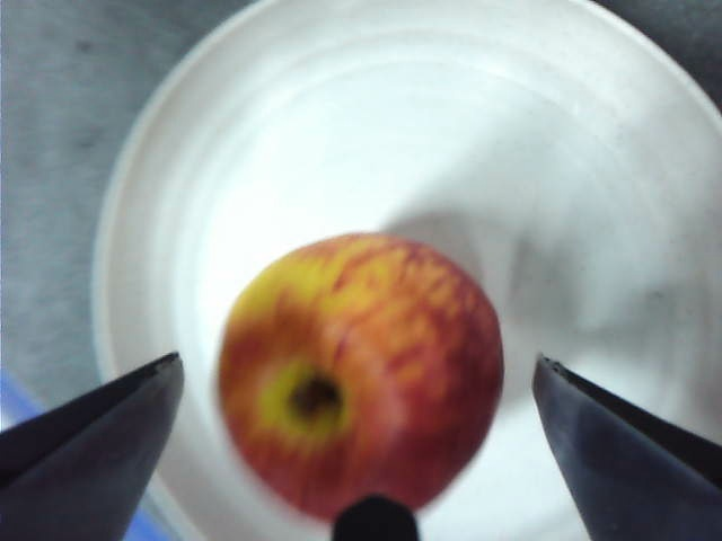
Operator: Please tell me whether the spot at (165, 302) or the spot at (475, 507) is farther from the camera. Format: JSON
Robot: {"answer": "spot at (165, 302)"}
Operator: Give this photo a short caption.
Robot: Gripper above an apple on a white plate
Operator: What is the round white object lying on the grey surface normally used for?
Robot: It is normally used for holding or serving food.
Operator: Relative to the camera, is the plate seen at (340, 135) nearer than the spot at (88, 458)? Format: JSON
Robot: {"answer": false}
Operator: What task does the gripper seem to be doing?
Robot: Picking up or placing an apple
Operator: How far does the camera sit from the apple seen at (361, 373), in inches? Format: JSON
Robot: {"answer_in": 4}
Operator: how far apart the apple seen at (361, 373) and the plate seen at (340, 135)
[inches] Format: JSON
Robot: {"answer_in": 4}
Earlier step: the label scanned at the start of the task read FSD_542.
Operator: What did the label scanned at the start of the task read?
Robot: FSD_542
